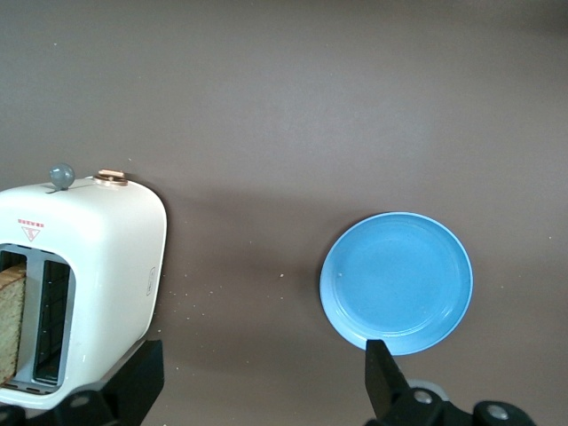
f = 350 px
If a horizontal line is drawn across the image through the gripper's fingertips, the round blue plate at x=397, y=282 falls above it.
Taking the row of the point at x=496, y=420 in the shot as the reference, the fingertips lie above it.
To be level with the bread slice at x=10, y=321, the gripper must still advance 149 mm.
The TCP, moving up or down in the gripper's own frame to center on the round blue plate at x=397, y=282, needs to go 55 mm down.
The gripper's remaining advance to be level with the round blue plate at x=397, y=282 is 303 mm.
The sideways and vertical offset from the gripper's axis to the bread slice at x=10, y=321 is 247 mm left and 49 mm down.
